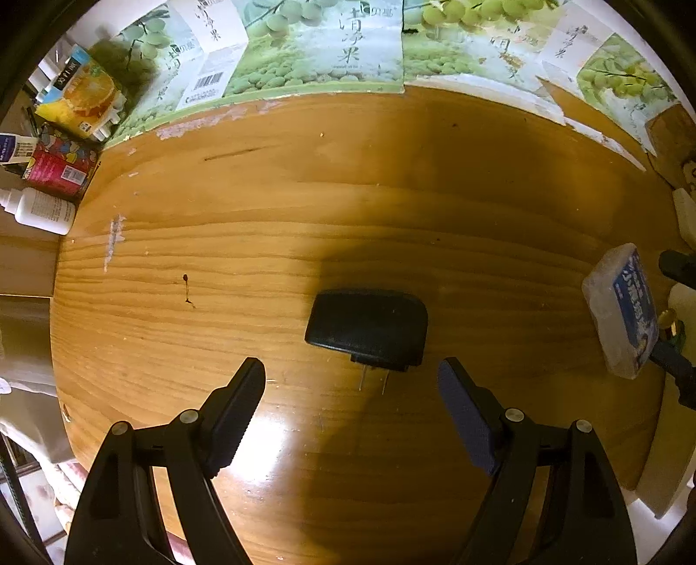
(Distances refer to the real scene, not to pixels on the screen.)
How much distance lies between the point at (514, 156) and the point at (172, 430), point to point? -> Approx. 0.240 m.
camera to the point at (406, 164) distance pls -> Approx. 0.154 m.
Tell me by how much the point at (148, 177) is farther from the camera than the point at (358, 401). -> Approx. 0.024 m.
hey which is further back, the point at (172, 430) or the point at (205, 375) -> The point at (205, 375).
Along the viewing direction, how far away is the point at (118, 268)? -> Approx. 0.169 m.
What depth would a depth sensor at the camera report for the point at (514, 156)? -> Approx. 0.148 m.
